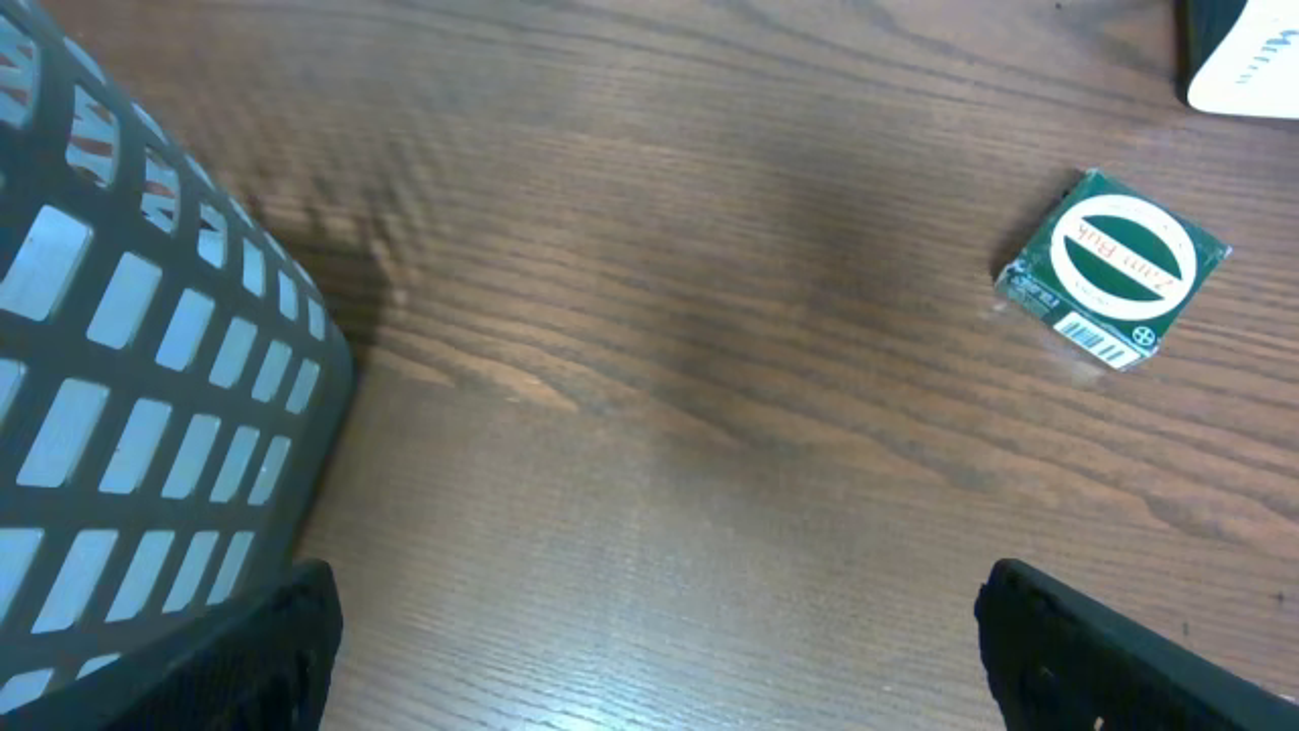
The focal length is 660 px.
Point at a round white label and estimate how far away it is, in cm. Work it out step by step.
Position in the image: (1121, 206)
Opposite edges: (1052, 257), (1196, 257)
Size in pixels = 1196 - 1052 = 144 px
Actual size ≈ 5.7 cm
Depth = focal length * actual size / size in pixels = 660 * 5.7 / 144 = 26.1 cm
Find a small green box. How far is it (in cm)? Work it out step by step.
Position in the image: (1117, 262)
Opposite edges: (1046, 222), (1178, 313)
Size in pixels = sqrt((1178 - 1046)^2 + (313 - 222)^2) = 160 px
Actual size ≈ 6.2 cm
Depth = focal length * actual size / size in pixels = 660 * 6.2 / 160 = 25.6 cm
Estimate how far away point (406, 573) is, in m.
0.287
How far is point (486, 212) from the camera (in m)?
0.337
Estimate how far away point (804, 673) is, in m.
0.262
